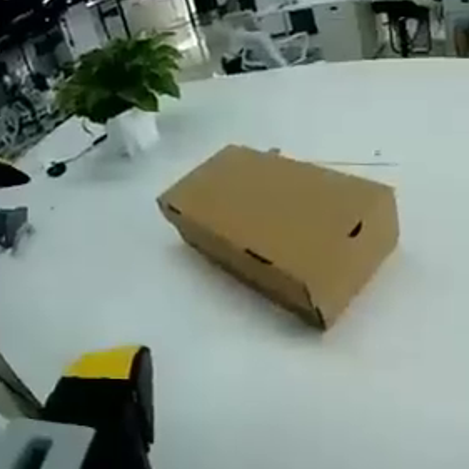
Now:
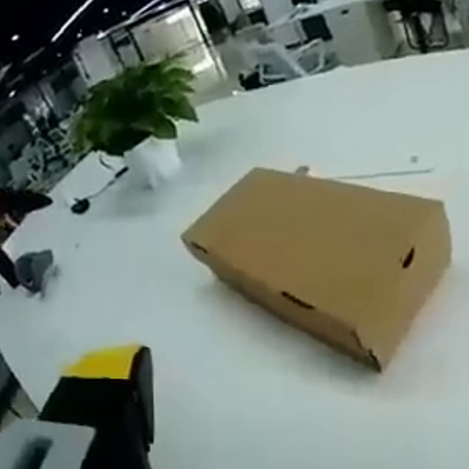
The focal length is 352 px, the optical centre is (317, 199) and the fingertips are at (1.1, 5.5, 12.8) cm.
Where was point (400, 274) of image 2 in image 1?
[348, 243]
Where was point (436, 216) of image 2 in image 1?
[386, 199]
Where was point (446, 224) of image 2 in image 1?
[394, 207]
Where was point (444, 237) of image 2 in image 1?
[392, 219]
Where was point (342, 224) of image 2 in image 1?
[304, 197]
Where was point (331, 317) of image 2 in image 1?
[284, 274]
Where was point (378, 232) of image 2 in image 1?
[334, 207]
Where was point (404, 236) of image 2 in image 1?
[355, 212]
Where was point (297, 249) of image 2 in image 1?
[262, 214]
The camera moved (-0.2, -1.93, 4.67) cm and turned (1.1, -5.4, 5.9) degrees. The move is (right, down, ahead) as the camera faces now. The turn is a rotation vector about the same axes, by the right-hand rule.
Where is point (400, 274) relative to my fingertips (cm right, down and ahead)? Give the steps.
Match in image 1: (348, 243)
Lens distortion: too large to triangulate
Depth ≈ 28.4 cm
Right of the camera ≈ 6.9 cm
Down from the camera ≈ 6.3 cm
From the fingertips = (right, down, depth) - fingertips = (6.9, 6.3, 28.4) - (1.1, 5.5, 12.8) = (5.8, 0.8, 15.6) cm
Would closing now pinch that exact spot? no
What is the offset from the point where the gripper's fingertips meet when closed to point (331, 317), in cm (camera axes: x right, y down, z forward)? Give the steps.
Match in image 1: (284, 274)
Lens distortion: too large to triangulate
Depth ≈ 26.8 cm
Right of the camera ≈ 1.1 cm
Down from the camera ≈ 9.4 cm
From the fingertips = (right, down, depth) - fingertips = (1.1, 9.4, 26.8) - (1.1, 5.5, 12.8) = (0.0, 3.9, 14.0) cm
Would closing now pinch that exact spot? no
